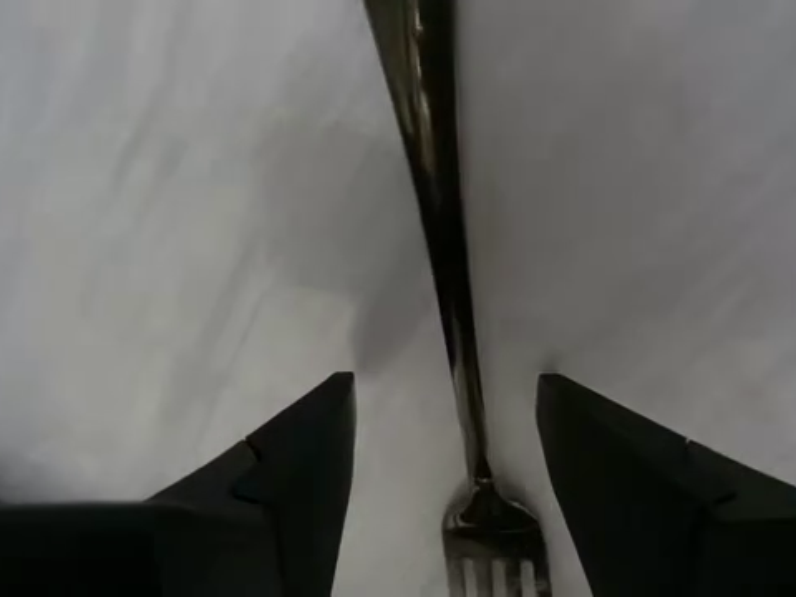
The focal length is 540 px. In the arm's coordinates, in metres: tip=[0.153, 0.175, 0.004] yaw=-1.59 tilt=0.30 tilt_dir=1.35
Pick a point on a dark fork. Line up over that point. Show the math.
Dark fork: at (490, 531)
Where the gripper would land: (464, 363)
Error right in the picture: about 0.008 m
Error up in the picture: about -0.048 m
Picture right, in the arm's axes = (cos(yaw), sin(yaw)) = (cos(-1.59), sin(-1.59)) = (-0.019, -1.000)
Picture up, in the arm's axes = (-sin(yaw), cos(yaw)) = (1.000, -0.019)
Move = error right * picture right + error up * picture up = 0.008 * (-0.019, -1.000) + (-0.048) * (1.000, -0.019) = (-0.048, -0.007) m
Target = tip + move = (0.153, 0.175) + (-0.048, -0.007) = (0.105, 0.168) m
Length of the move = sqrt((-0.048)^2 + (-0.007)^2) = 0.049 m
Lined up already (within 0.02 m)? 0.049 >= 0.02, so no
